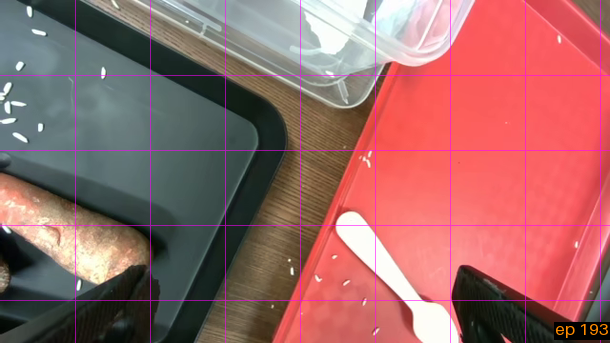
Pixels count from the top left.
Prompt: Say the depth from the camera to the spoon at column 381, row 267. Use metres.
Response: Maybe 0.246 metres.

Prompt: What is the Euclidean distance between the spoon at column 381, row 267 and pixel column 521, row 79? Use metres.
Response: Straight line: 0.210 metres.

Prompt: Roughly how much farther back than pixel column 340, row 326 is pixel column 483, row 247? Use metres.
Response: Looks like 0.038 metres.

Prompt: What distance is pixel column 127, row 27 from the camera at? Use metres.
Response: About 0.150 metres.

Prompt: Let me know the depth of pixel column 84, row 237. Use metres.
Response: Looks like 0.159 metres.

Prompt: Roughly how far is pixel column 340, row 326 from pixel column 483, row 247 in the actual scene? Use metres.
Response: Approximately 0.150 metres.

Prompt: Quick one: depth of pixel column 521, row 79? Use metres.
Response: It's 0.275 metres away.

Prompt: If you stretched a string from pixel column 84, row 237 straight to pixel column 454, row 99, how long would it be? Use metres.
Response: Close to 0.274 metres.

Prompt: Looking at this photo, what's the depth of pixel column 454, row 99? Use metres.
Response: It's about 0.255 metres away.

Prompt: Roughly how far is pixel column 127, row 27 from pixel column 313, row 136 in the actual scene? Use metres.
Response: I get 0.128 metres.

